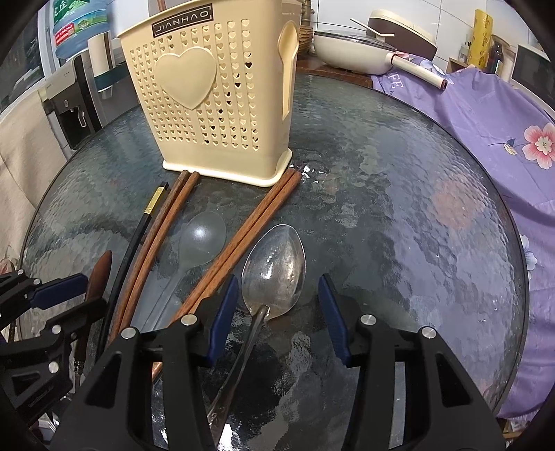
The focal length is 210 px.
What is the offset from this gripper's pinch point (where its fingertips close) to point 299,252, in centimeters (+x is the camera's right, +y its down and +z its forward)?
(1.3, -1.8, 0.7)

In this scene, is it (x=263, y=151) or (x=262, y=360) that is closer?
(x=262, y=360)

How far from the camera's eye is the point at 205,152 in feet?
0.567

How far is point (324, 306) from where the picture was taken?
0.338 feet

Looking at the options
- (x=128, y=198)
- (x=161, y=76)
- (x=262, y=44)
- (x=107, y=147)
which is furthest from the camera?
(x=107, y=147)

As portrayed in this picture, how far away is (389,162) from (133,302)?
27.7 cm

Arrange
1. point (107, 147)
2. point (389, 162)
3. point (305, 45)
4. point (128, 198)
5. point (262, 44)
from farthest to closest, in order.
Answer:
1. point (305, 45)
2. point (107, 147)
3. point (389, 162)
4. point (128, 198)
5. point (262, 44)

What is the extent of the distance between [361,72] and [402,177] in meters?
0.536

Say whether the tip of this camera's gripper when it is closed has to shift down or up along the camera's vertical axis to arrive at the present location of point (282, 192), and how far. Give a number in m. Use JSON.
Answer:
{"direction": "up", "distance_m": 0.062}

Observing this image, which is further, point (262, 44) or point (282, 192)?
point (282, 192)

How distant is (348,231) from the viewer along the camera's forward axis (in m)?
0.157

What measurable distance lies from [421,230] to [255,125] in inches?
6.41

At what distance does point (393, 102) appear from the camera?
0.366m

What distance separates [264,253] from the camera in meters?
0.131

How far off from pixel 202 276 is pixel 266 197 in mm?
78

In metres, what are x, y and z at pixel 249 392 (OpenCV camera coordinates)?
(-0.015, 0.093, 0.090)

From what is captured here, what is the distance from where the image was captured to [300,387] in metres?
0.092

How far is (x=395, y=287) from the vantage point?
0.419ft

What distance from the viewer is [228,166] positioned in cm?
17.9

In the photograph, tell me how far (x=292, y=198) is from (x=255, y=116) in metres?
0.074

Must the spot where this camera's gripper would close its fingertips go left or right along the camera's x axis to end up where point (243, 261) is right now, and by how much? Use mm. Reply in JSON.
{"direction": "left", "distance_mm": 24}

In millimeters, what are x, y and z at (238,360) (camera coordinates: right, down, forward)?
(-21, 74, 98)

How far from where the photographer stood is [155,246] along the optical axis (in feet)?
0.459

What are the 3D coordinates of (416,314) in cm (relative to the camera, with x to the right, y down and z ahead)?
(9.5, 6.2, 11.4)

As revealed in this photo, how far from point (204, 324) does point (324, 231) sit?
0.110m

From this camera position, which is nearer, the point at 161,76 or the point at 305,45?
the point at 161,76

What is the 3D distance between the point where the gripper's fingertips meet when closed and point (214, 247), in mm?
53
